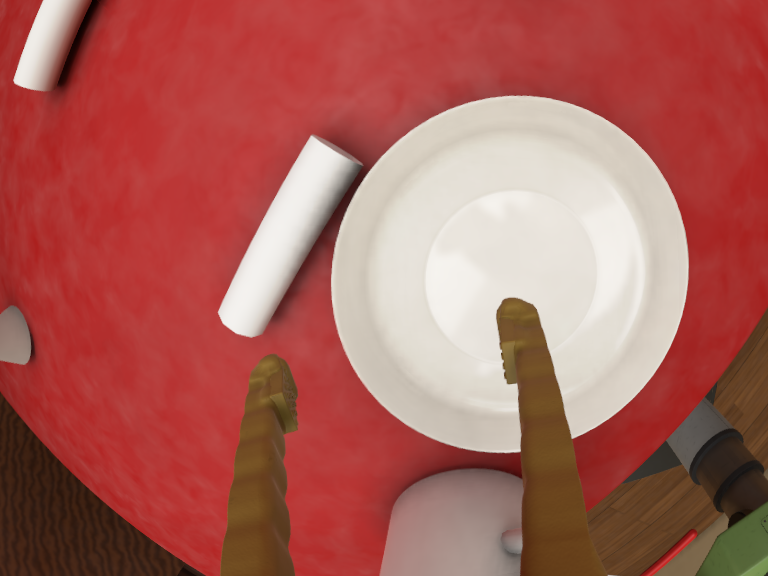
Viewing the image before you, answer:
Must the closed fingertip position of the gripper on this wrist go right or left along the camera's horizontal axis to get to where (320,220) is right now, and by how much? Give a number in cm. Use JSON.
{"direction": "left", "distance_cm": 4.9}

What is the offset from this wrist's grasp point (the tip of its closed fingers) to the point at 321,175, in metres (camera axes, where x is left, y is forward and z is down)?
(0.045, 0.066, -0.103)

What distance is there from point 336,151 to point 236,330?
0.158 meters

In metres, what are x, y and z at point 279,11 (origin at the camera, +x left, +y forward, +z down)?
(0.086, 0.242, -0.227)

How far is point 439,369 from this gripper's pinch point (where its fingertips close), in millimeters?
137

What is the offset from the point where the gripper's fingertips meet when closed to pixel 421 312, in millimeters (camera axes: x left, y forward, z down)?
(-25, 119, -10)

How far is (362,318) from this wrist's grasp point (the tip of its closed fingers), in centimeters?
10.5

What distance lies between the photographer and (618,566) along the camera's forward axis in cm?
136.7

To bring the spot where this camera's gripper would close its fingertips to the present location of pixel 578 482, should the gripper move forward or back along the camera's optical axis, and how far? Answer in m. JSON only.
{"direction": "back", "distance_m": 0.112}

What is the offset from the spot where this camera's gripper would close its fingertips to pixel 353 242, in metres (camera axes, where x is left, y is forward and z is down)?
(0.025, 0.079, -0.060)

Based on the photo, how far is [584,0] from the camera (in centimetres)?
20.5

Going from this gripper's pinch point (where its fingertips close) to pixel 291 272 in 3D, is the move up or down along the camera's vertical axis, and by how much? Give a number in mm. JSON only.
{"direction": "up", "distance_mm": 41}

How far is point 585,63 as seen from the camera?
222mm

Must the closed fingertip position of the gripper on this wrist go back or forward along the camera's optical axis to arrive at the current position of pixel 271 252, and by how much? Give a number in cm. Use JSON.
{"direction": "forward", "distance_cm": 8.7}

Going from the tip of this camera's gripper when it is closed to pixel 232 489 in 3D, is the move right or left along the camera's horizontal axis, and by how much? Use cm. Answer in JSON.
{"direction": "left", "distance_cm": 4.4}

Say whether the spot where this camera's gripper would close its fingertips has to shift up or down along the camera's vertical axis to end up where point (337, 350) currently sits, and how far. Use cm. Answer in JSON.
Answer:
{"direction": "down", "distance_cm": 2.5}

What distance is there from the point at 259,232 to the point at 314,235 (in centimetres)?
4.1

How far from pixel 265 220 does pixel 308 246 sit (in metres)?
0.037

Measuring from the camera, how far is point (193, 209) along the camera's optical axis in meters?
0.303

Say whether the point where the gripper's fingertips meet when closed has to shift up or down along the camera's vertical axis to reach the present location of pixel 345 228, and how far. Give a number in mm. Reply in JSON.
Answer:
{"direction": "up", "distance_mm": 67}
